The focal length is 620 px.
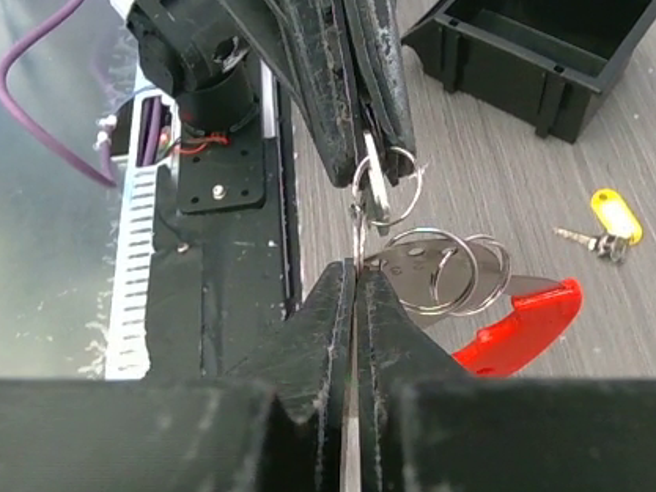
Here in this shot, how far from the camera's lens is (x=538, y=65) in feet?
1.396

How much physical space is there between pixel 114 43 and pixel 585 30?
1.448 feet

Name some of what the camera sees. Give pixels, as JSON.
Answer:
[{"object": "keyring", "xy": [445, 271]}]

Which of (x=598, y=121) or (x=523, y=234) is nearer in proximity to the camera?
(x=523, y=234)

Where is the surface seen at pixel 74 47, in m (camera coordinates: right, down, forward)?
(-0.247, -0.194, 0.604)

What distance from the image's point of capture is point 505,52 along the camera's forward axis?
44.0 cm

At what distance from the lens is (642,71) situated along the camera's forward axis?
0.508 meters

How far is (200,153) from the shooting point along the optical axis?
513 mm

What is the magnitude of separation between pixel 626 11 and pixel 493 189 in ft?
0.592

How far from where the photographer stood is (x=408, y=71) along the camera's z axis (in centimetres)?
54.1

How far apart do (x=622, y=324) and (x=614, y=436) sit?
422 mm

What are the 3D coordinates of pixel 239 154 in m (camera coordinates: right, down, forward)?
(-0.072, -0.075, 0.508)

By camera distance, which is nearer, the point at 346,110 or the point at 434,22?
the point at 346,110

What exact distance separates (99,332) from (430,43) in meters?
0.337

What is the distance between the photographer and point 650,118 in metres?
0.484

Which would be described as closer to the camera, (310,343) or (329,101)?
(310,343)

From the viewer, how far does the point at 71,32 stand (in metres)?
0.616

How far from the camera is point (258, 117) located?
20.70 inches
